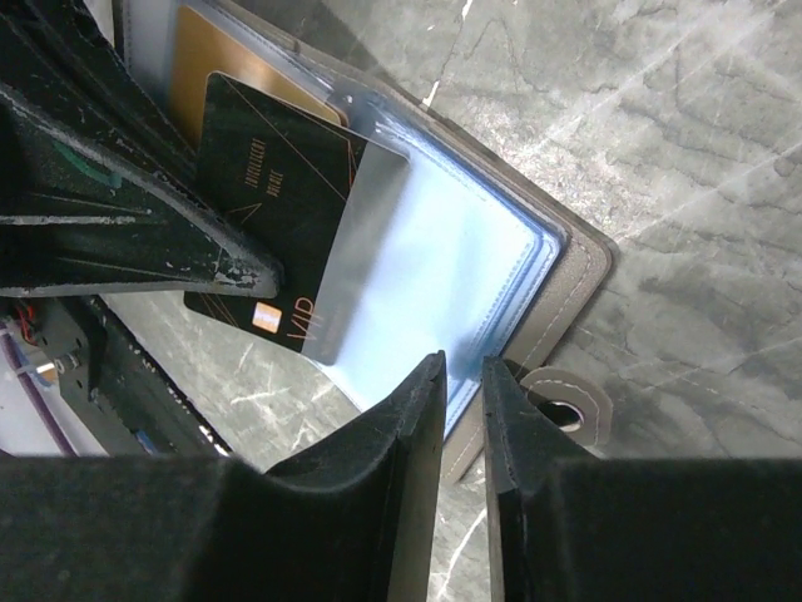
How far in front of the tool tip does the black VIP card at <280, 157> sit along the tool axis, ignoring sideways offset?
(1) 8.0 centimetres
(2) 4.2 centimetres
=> (2) 4.2 centimetres
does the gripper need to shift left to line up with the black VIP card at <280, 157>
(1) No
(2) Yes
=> (2) Yes
